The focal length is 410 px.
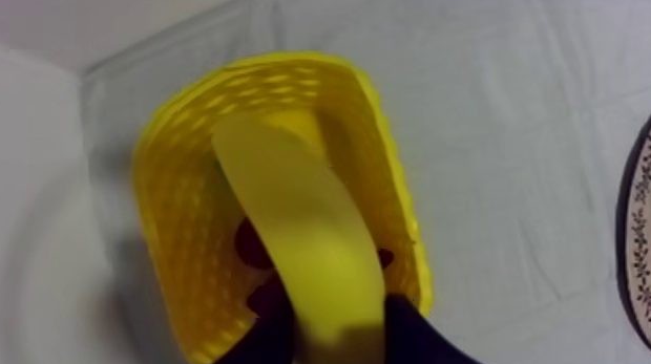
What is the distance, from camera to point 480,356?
1.170ft

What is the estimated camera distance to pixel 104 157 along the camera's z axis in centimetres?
42.4

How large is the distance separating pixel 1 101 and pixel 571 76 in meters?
0.568

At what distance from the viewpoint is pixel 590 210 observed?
33.7 centimetres

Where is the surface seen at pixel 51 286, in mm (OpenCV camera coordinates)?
(-263, 101, 316)

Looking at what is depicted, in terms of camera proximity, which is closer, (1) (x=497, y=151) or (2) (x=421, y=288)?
(2) (x=421, y=288)

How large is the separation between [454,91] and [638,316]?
0.307m

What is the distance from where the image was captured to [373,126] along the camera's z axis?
0.287 metres

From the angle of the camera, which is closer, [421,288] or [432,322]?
[421,288]

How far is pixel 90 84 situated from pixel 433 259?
17.47 inches

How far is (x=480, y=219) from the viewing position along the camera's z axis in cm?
35.8

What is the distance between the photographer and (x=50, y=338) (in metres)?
0.292

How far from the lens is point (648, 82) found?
32.2 cm

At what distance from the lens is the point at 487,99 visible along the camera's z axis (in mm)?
356

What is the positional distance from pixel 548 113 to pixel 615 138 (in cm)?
8.2

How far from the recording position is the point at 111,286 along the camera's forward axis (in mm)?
402

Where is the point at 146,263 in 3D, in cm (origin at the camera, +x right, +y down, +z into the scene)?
(-19.8, 9.0, 41.3)

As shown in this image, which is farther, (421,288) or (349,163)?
(349,163)

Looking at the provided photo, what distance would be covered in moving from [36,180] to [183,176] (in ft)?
0.574

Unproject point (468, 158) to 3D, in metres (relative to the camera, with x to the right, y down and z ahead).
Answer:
(0.133, -0.021, 0.360)

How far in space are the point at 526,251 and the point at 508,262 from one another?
0.021 meters
